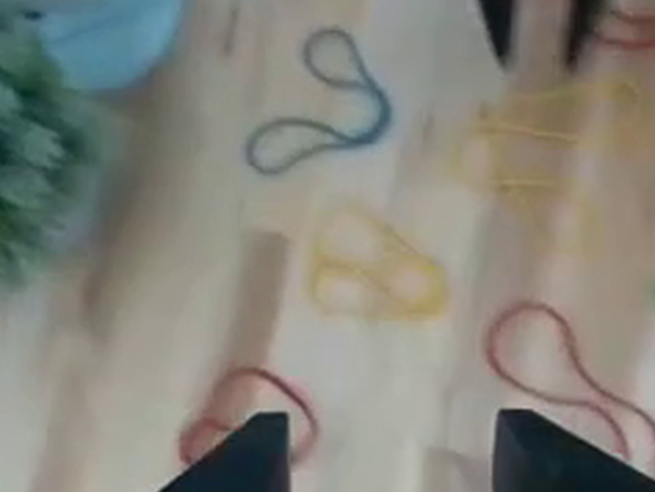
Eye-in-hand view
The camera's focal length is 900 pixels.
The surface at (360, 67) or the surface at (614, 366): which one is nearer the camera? the surface at (614, 366)
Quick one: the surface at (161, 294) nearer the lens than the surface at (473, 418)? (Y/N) N
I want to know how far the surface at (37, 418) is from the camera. 0.506 m
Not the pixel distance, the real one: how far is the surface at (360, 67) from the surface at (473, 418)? 0.191 m
